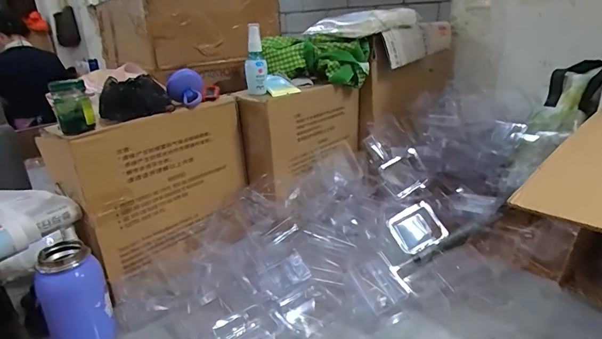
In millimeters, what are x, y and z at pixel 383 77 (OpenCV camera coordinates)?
(183, -203, 854)

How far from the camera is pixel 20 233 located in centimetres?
49.9

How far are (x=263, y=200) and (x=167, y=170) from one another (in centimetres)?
17.4

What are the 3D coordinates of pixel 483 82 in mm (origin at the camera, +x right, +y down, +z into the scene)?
(488, -232, 1028)

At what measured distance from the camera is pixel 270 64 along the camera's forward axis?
0.808m

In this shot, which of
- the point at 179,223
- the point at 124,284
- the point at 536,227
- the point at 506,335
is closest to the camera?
the point at 506,335

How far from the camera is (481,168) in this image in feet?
2.736

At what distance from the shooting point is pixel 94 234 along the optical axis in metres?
0.552

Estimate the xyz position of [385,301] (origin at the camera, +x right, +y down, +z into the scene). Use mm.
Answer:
(123, 192, 560)

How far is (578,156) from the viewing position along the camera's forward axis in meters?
0.520

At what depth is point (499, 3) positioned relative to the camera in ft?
3.078

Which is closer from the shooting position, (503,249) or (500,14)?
(503,249)

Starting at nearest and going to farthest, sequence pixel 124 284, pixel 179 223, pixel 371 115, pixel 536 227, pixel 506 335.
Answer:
pixel 506 335, pixel 124 284, pixel 179 223, pixel 536 227, pixel 371 115

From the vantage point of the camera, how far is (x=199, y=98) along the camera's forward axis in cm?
63.7

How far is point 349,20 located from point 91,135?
525 millimetres

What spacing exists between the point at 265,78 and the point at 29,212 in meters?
0.420

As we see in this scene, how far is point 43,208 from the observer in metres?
0.532

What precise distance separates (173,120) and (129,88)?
78 millimetres

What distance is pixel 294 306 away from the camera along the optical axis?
0.558 metres

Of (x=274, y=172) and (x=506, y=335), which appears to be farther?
(x=274, y=172)

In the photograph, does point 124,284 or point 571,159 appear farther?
point 124,284

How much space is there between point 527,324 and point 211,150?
54.6 cm

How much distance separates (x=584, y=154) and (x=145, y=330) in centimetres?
65.3
